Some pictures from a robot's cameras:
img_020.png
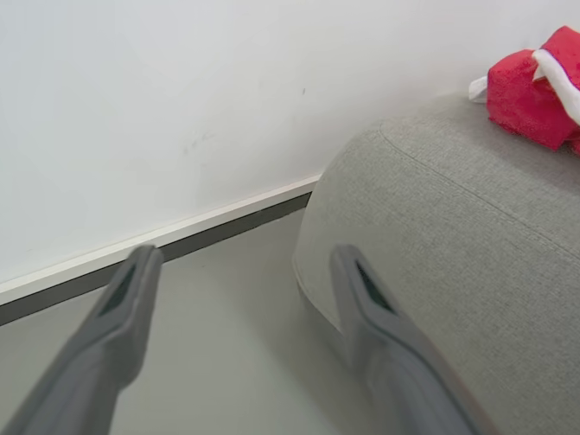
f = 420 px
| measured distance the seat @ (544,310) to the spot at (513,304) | 20 mm |
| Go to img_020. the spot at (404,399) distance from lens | 71 mm |
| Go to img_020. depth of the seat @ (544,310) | 339 mm |
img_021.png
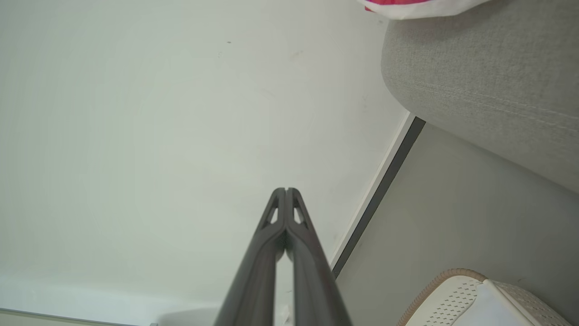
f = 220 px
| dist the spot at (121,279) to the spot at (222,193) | 600 mm |
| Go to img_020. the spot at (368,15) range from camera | 671 mm |
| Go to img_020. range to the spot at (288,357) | 589 mm |
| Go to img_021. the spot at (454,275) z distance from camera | 355 mm |
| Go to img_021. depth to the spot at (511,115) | 168 mm |
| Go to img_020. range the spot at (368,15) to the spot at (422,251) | 438 mm |
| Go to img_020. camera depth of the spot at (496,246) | 363 mm |
